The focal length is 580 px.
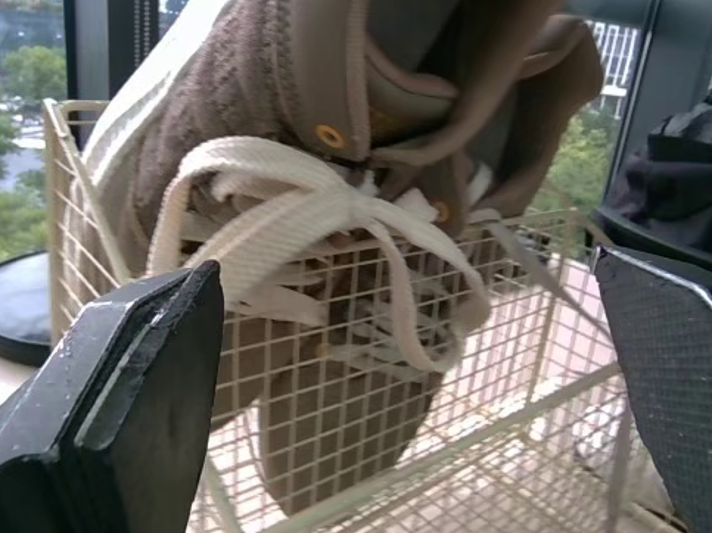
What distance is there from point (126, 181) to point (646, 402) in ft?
0.54

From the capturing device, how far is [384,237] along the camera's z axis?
16.1 centimetres

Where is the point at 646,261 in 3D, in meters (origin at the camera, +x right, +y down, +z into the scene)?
(0.044, -0.001, 0.089)

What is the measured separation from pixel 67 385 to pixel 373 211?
102 mm

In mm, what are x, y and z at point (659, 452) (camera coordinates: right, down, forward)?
(43, 26, 84)

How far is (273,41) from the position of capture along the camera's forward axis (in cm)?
13.2

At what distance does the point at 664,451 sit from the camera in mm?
82

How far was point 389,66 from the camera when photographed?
0.14 m

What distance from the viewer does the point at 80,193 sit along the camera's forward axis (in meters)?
0.20

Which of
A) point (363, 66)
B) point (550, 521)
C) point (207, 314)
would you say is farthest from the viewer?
point (550, 521)

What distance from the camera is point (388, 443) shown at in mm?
268

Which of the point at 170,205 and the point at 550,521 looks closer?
the point at 170,205

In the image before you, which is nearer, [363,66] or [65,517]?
[65,517]

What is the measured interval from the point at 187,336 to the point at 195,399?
0.01m

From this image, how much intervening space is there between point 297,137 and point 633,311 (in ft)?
0.29

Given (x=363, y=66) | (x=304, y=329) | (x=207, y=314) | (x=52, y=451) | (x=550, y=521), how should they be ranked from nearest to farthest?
(x=52, y=451), (x=207, y=314), (x=363, y=66), (x=304, y=329), (x=550, y=521)

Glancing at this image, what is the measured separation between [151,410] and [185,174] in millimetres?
90

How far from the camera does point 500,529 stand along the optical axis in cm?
32.3

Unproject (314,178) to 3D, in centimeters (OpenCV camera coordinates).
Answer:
(-1.0, -2.1, 14.2)

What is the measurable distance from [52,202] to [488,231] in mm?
176

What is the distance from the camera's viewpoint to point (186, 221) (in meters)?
0.15

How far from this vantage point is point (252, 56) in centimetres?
13.7

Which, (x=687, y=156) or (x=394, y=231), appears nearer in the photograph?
(x=394, y=231)
